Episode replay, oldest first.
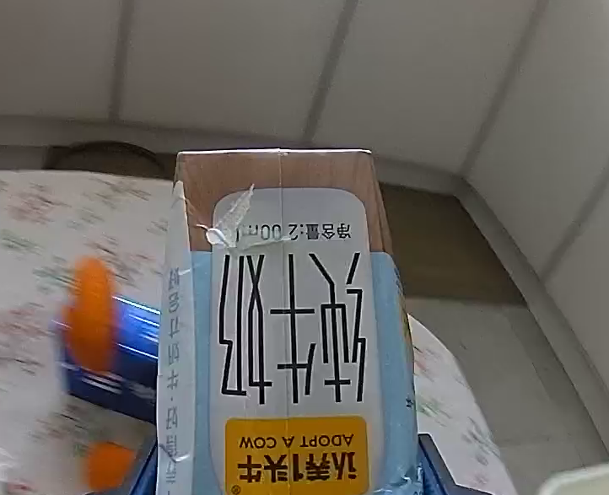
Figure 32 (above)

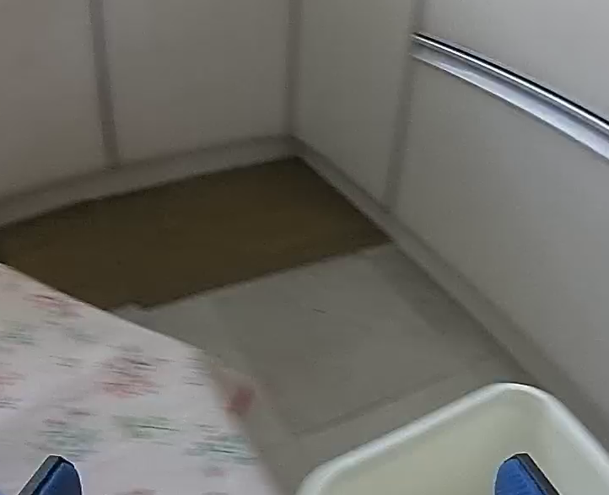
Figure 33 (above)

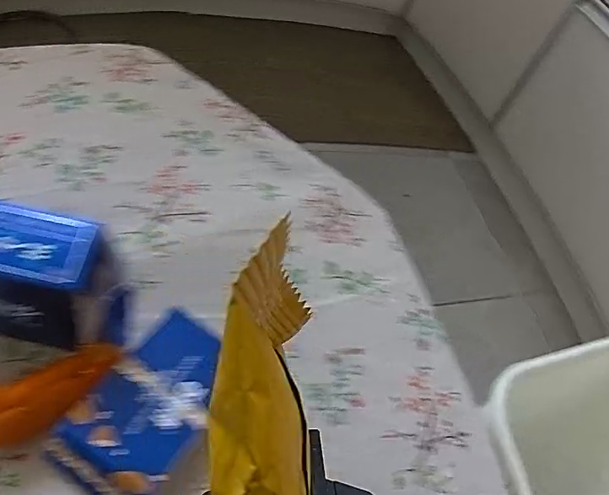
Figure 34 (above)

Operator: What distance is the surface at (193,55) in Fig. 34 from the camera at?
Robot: The surface at (193,55) in Fig. 34 sits about 879 mm away.
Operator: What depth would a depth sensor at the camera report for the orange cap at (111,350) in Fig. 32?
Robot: It's roughly 264 mm from the lens.
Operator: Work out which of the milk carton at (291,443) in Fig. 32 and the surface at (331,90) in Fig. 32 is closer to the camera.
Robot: Should be the milk carton at (291,443) in Fig. 32.
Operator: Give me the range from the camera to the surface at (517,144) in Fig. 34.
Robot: Roughly 824 mm from the viewpoint.
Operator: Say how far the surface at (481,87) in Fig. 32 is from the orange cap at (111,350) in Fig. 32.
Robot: Best guess: 1034 mm.
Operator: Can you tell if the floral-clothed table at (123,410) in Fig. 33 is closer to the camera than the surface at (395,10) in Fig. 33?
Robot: yes
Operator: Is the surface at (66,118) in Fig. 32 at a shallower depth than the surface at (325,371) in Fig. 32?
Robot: no
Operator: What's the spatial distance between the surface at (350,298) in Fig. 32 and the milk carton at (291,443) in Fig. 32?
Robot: That's roughly 32 mm.
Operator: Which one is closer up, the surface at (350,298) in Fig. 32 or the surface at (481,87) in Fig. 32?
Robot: The surface at (350,298) in Fig. 32 is closest.
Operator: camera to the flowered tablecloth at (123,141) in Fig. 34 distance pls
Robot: It's about 350 mm away.
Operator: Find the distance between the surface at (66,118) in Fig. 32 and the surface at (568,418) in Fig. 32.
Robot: About 1094 mm.
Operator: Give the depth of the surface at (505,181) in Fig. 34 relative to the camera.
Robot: Roughly 901 mm from the viewpoint.
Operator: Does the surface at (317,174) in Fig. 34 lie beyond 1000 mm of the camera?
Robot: no
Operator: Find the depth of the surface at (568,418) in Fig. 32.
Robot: Depth: 787 mm.
